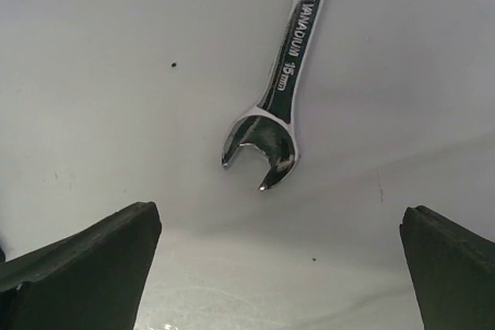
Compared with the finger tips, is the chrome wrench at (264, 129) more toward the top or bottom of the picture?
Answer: Top.
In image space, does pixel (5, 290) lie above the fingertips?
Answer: No.
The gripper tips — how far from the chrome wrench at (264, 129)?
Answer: 4.5 cm.
